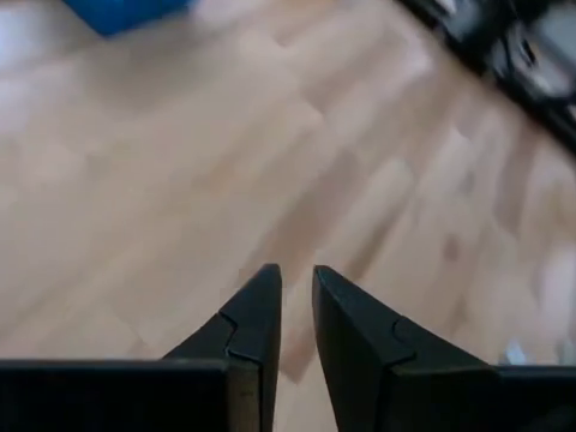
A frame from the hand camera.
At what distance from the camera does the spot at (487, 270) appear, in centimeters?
The spot at (487, 270) sits about 42 cm away.

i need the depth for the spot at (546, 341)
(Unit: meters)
Looks like 0.41 m.

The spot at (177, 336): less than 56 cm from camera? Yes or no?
Yes.

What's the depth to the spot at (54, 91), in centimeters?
That's 29 cm.

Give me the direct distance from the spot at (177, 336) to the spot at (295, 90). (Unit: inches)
Close to 12 in.

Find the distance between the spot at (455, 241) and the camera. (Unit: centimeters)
Depth: 42 cm.

